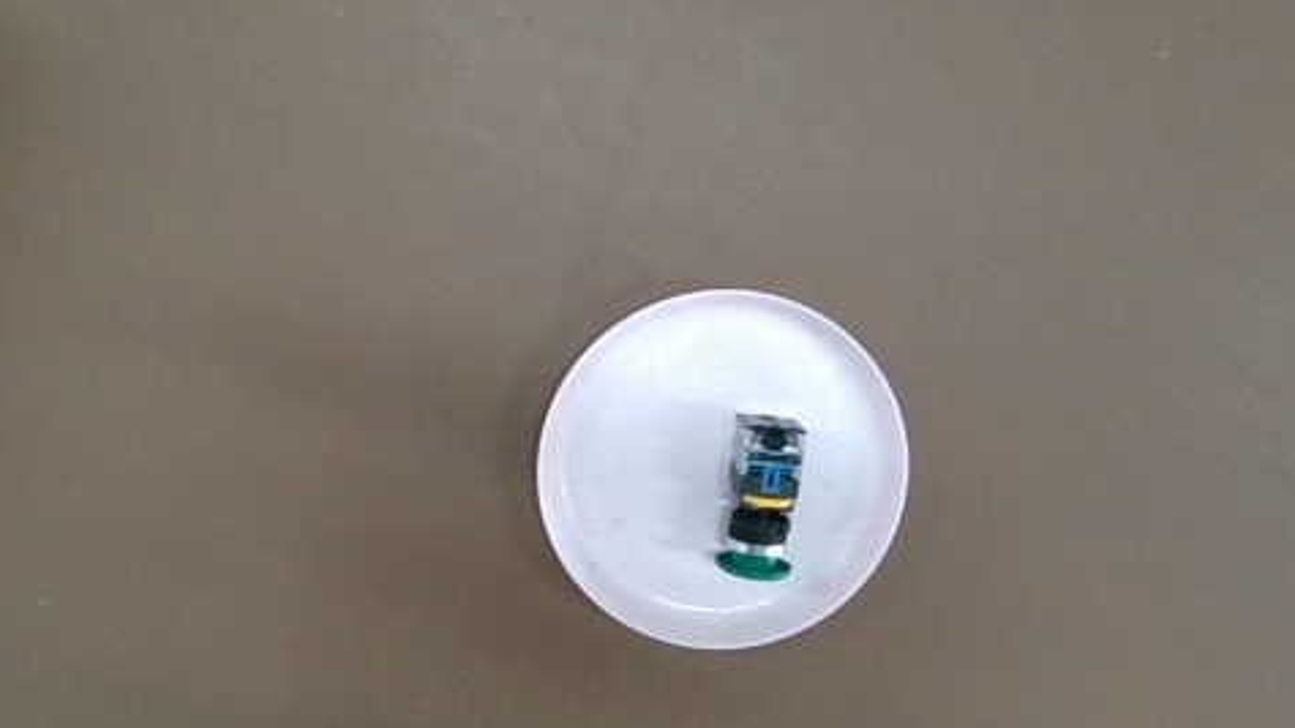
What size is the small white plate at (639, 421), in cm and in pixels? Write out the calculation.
True size ≈ 18.8 cm
Edge pixels: (538, 468), (906, 468)
Apparent size = 906 - 538 = 368 px
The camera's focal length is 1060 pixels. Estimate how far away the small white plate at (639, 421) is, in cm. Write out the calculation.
Depth = focal length * true size / apparent size = 1060 * 18.8 / 368 = 54.2 cm
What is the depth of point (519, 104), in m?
0.521
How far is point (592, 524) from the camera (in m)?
0.552
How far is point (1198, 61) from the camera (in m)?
0.509
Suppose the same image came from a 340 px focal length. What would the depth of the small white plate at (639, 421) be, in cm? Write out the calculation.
Depth = focal length * true size / apparent size = 340 * 18.8 / 368 = 17.4 cm
